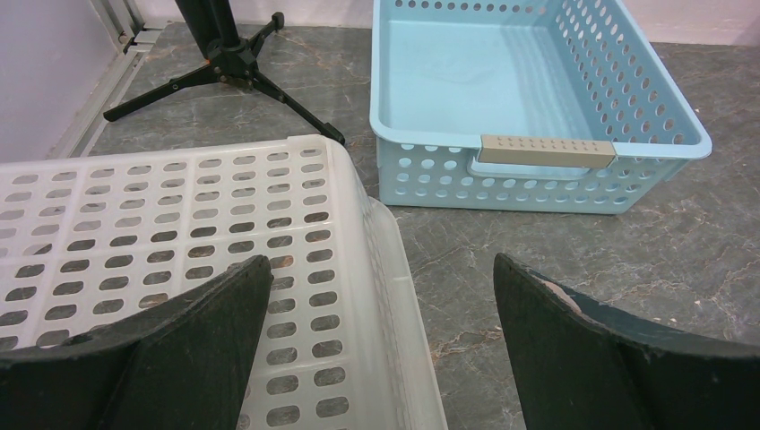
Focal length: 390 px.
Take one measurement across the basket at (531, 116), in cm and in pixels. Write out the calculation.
True span ≈ 20.8 cm
Opposite edges: (371, 107), (689, 107)
Span in pixels = 689 − 371 = 318 px
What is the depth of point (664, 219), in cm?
30.1
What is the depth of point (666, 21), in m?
0.465
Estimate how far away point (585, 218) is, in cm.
29.8
